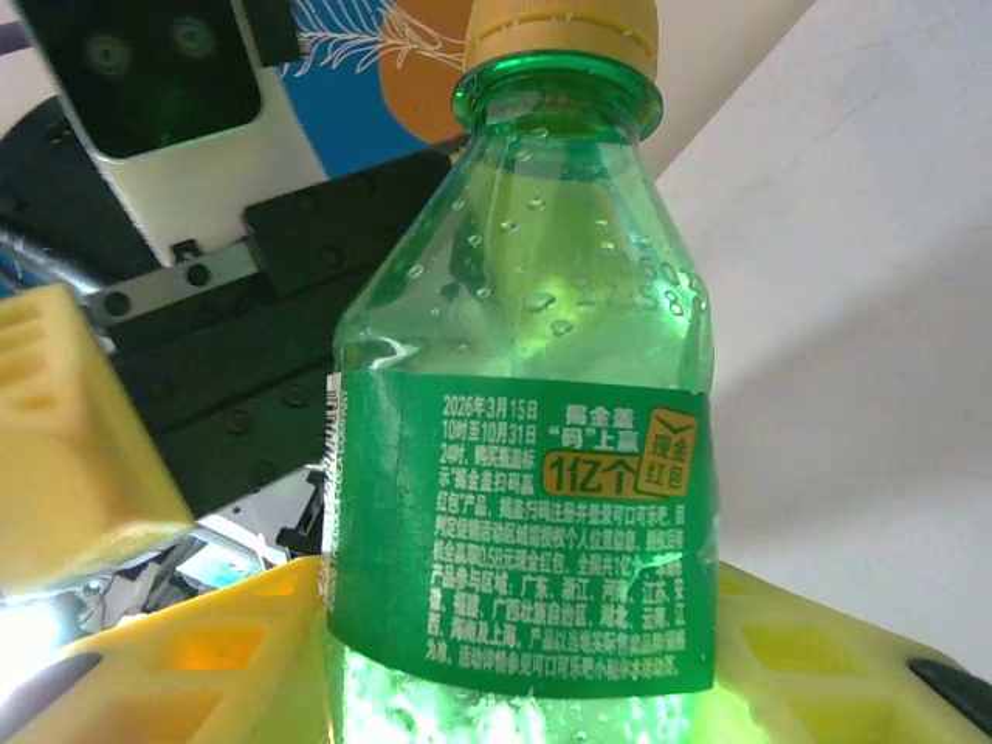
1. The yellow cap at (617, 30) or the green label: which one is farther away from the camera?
the yellow cap
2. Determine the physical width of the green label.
3.0 cm
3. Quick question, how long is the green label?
4.5 cm
